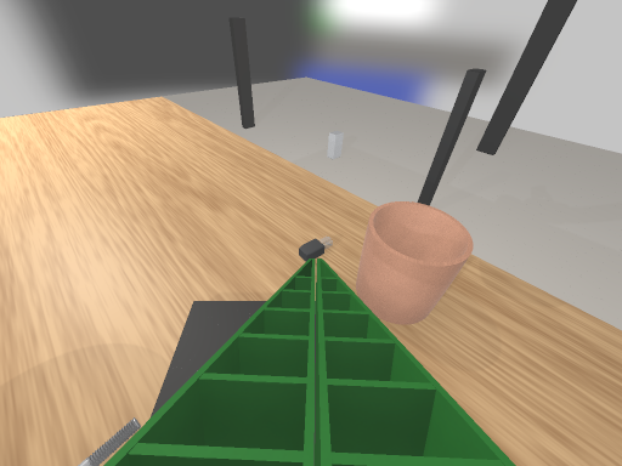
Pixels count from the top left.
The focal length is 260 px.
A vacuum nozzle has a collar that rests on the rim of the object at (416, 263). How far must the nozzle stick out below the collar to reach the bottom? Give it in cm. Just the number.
7.3

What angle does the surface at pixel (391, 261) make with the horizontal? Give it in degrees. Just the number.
90

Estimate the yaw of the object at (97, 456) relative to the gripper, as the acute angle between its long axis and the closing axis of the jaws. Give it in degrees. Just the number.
52

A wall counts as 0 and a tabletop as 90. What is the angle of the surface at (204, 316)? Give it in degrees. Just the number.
90

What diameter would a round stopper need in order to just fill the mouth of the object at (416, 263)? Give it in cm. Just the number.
7.3

